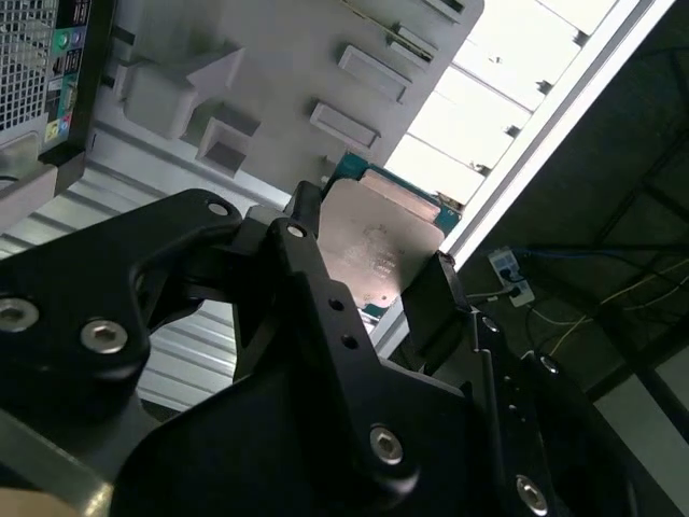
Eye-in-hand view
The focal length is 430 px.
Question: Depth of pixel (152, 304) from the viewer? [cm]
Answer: Approximately 8.7 centimetres

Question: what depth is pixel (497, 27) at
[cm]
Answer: Approximately 31.7 centimetres

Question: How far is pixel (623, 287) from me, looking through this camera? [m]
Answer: Approximately 1.415 metres

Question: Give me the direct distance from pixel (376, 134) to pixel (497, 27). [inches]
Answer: Approximately 4.7 inches

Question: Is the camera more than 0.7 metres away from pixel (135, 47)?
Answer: No

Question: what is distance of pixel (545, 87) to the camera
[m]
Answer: Approximately 0.340 metres

